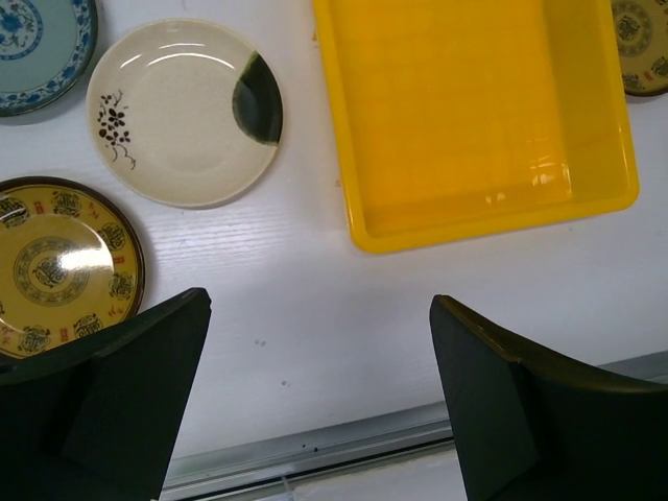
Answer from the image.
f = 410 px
Which half of the picture would contain the part of the blue plate at (47,36), left or right, after a flip that keeps the left and right edges where they are?
A. right B. left

B

Would the blue plate at (47,36) be on the left or right hand side of a person looking over the camera's shoulder?
A. right B. left

B

